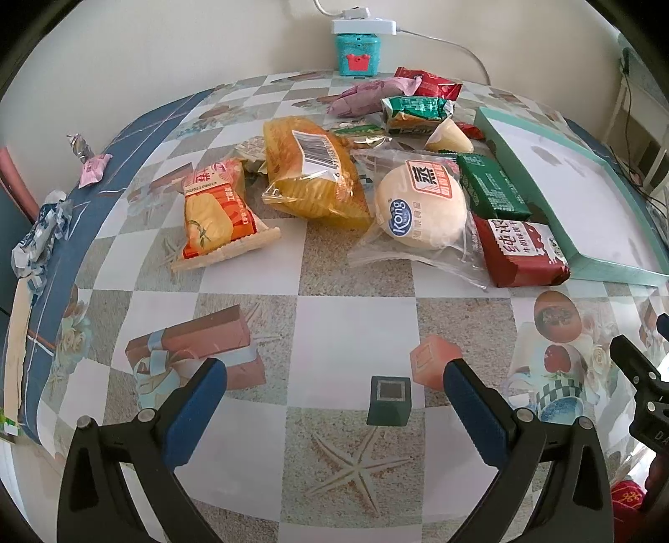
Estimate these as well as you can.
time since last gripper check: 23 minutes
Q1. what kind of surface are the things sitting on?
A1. a table with a checkered, starfish-patterned cover

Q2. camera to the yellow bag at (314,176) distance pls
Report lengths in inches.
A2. ~4.7 inches

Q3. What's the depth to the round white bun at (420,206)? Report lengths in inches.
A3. ~4.5 inches

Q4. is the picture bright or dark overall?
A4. bright and fairly clear

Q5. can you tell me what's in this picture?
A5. two black grippers reach over a table holding packaged snacks, a couple of small cubes and a shallow green box with a white inside.

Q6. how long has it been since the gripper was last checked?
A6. it's been 23 minutes since the last gripper check.

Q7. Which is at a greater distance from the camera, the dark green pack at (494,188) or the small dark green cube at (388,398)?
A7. The dark green pack

